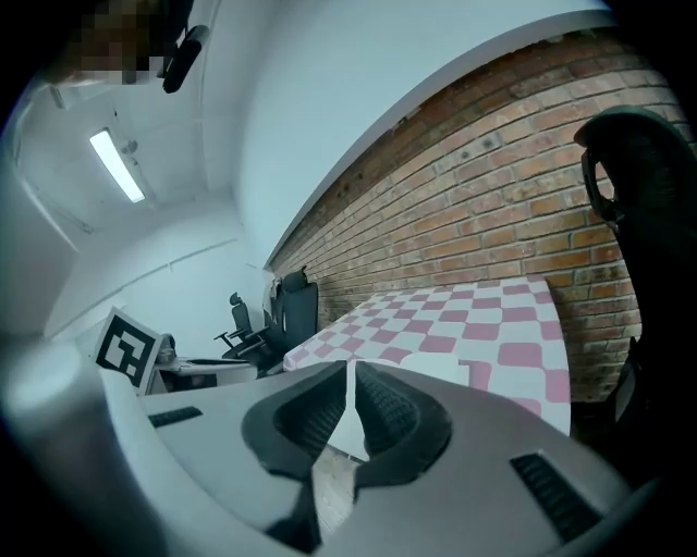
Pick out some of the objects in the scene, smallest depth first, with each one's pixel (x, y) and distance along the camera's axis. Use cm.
black office chair: [298, 299], 124.3 cm
black office chair: [240, 312], 216.6 cm

